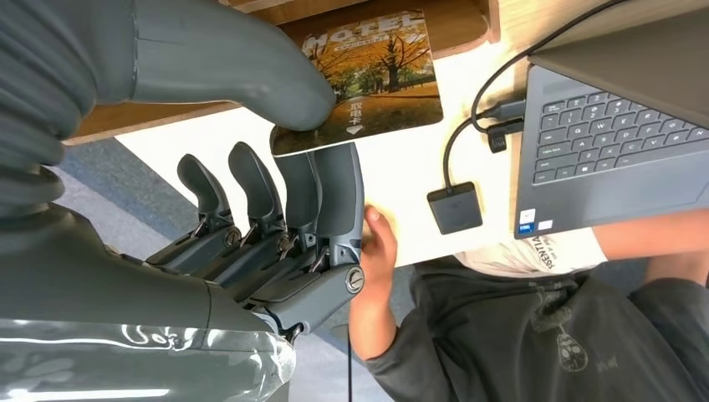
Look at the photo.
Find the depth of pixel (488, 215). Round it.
around 0.51 m

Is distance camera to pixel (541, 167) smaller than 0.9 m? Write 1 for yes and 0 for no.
1

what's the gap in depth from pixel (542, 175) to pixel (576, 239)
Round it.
around 0.11 m

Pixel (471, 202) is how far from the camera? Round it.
around 0.47 m

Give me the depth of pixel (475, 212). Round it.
around 0.49 m

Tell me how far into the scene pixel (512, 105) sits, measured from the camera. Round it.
around 0.38 m

